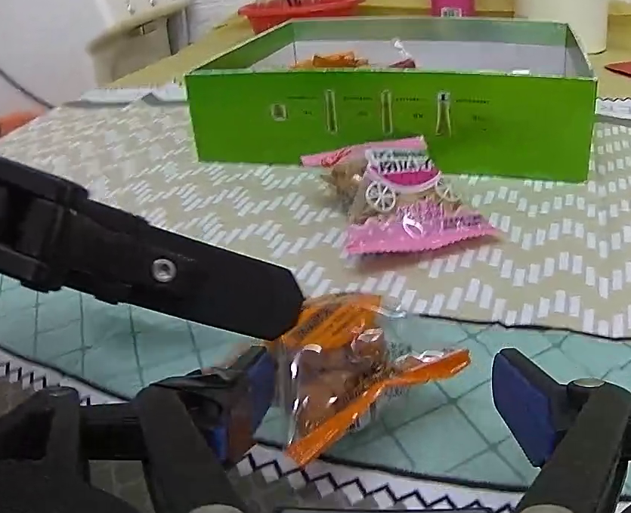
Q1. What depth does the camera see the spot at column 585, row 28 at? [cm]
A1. 62.0 centimetres.

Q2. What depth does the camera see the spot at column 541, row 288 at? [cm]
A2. 24.3 centimetres.

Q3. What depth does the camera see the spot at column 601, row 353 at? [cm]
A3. 20.2 centimetres.

